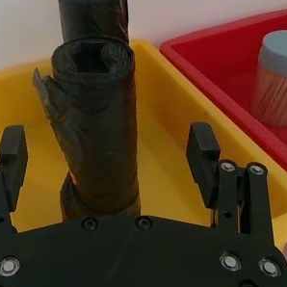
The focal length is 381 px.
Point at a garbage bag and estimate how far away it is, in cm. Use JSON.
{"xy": [96, 119], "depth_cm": 17.9}
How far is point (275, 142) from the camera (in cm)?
26.4
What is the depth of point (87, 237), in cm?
11.4
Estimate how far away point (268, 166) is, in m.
0.246
